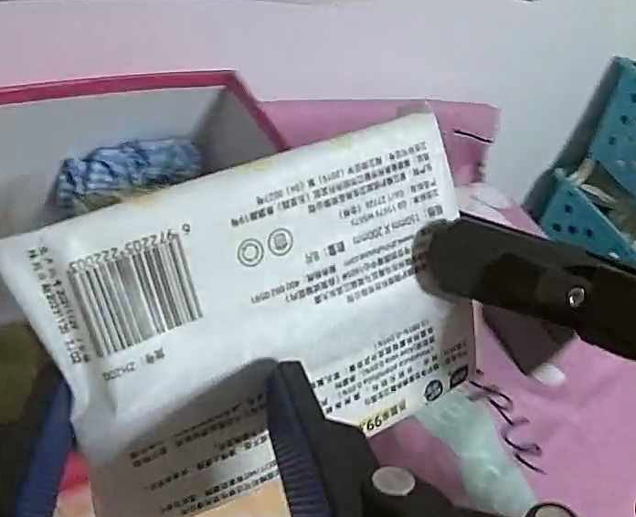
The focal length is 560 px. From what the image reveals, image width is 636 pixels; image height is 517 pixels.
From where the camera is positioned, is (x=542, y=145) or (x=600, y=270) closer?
(x=600, y=270)

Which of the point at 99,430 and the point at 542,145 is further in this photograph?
the point at 542,145

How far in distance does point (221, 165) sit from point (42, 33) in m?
0.13

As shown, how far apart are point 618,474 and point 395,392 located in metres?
0.35

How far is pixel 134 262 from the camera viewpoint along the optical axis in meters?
0.11

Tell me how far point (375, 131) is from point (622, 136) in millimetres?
812

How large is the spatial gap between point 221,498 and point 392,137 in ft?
0.32

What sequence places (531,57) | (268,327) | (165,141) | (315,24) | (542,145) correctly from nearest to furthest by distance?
1. (268,327)
2. (165,141)
3. (315,24)
4. (531,57)
5. (542,145)

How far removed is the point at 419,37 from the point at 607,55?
44.4 centimetres

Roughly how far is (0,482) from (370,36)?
417 millimetres

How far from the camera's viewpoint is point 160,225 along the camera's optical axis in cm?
11.2

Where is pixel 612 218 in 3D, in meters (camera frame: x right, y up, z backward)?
(0.492, 0.058, -0.833)

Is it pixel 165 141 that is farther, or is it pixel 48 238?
pixel 165 141

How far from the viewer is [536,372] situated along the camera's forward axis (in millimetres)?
411

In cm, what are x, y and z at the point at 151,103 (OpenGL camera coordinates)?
(-8.9, 8.5, -28.9)

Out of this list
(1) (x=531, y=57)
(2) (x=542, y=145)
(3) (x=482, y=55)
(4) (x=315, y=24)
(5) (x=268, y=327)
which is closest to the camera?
(5) (x=268, y=327)

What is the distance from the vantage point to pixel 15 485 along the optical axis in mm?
71

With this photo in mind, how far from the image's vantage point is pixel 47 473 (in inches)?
3.31

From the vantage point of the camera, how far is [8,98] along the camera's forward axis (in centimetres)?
22.8

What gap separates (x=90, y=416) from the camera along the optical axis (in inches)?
4.24

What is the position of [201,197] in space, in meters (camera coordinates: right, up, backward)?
(-0.024, 0.013, -0.116)

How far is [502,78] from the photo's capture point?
0.58 metres

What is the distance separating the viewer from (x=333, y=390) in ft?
0.45
